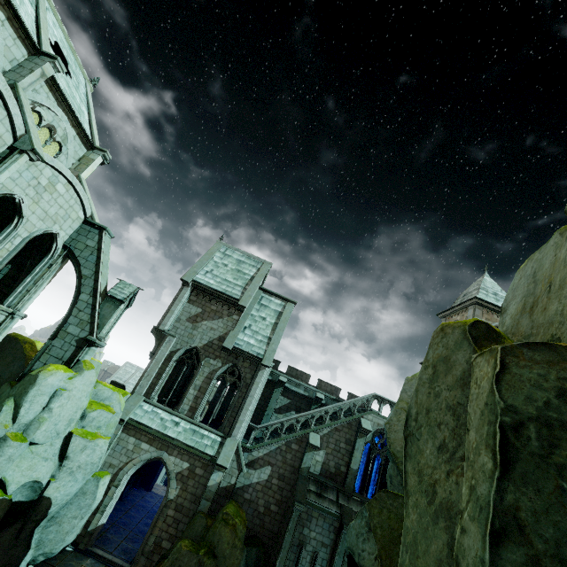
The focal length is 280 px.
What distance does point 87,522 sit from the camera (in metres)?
15.5

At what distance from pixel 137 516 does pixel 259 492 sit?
32.1ft

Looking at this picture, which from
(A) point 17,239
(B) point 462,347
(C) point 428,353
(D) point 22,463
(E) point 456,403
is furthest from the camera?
(A) point 17,239

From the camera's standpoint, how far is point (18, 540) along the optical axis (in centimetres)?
1188

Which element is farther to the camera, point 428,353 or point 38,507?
point 38,507

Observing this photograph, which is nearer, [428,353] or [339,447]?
[428,353]

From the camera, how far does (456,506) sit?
11.1ft

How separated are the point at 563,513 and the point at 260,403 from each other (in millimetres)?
22177

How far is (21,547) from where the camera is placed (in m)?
12.1

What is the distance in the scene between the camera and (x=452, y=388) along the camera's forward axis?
427 centimetres

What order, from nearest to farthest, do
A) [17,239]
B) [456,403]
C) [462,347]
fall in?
1. [456,403]
2. [462,347]
3. [17,239]

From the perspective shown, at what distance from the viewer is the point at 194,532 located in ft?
48.3

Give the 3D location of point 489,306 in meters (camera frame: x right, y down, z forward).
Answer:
(19.06, 2.09, 26.23)

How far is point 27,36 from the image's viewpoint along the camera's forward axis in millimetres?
13789

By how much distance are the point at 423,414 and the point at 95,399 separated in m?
16.9

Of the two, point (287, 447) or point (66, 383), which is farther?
point (287, 447)

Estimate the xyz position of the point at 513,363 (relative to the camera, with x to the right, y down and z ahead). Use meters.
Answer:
(2.30, 0.80, 2.84)

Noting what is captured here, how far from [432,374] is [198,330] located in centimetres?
1862

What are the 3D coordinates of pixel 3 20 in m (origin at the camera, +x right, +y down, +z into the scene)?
(-12.62, -11.86, 12.80)

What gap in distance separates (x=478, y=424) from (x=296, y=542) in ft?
63.6

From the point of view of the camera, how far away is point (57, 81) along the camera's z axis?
51.8 ft

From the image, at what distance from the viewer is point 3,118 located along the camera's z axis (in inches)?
448

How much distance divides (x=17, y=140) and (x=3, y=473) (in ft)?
45.1
